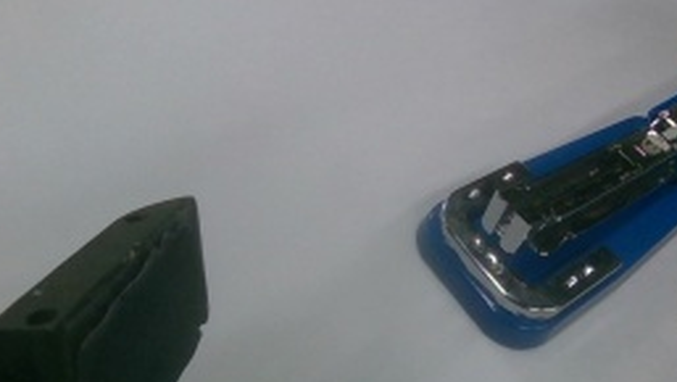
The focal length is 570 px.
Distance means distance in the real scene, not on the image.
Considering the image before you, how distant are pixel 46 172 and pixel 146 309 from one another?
14.1 cm

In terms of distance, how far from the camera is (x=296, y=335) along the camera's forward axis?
6.71 inches

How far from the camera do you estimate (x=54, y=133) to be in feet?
0.68

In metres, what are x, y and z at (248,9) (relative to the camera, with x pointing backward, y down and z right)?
(-0.271, -0.085, -0.041)

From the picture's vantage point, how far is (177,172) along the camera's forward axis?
0.20 meters

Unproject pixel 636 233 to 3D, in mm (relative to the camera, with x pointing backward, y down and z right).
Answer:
(-199, 15, 109)

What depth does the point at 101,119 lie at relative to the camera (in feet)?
0.70

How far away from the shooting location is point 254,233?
0.19m

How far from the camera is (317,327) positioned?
17.3 cm

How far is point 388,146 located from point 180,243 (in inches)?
5.83

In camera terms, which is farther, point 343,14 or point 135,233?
point 343,14

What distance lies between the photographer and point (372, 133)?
0.754 feet

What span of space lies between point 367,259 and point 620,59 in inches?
7.74

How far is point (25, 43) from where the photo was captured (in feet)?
0.77

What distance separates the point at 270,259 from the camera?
0.611ft

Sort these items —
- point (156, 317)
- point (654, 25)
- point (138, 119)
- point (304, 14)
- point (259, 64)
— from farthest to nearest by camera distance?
point (654, 25) > point (304, 14) > point (259, 64) > point (138, 119) > point (156, 317)

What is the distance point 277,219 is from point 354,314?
1.69 inches

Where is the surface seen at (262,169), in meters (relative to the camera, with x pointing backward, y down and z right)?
(-0.209, -0.008, -0.027)

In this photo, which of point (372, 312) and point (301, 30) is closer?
point (372, 312)

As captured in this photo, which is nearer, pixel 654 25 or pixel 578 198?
pixel 578 198

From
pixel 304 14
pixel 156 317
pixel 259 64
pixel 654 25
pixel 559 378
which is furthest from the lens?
pixel 654 25

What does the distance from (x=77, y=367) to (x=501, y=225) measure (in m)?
0.13

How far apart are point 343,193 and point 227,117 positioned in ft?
0.18
